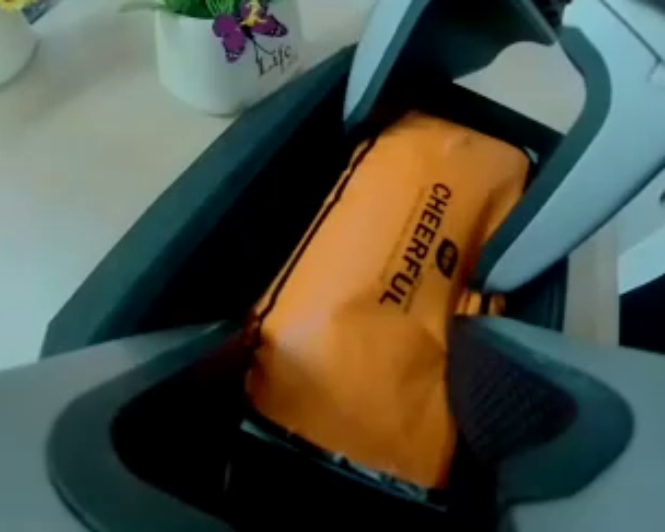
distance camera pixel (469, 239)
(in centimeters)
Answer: ~11.6 cm.
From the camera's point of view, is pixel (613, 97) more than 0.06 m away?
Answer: Yep.
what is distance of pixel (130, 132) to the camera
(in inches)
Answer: ~8.8 in.
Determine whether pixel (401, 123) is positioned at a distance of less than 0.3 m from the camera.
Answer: Yep.
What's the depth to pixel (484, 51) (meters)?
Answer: ~0.124 m.
